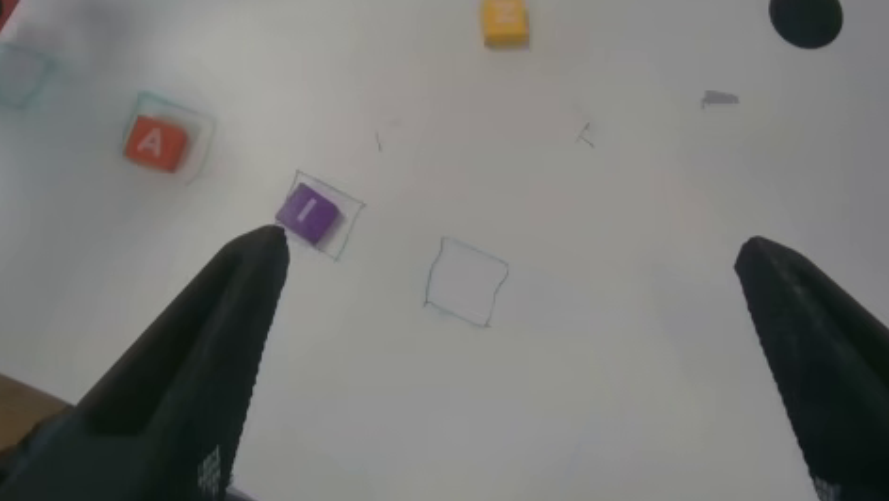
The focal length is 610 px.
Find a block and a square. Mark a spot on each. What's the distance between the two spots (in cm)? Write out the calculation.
Block: at (157, 140), depth ≈ 40.3 cm
Square: at (307, 213), depth ≈ 40.4 cm
Difference across the image ≈ 11.2 cm
Depth difference = 40.4 − 40.3 = 0.1 cm
Total distance = √(difference across the image² + depth difference²) = √(11.2² + 0.1²) = 11.2 cm
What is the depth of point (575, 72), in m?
0.45
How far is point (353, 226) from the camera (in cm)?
42.1
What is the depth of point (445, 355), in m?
0.41
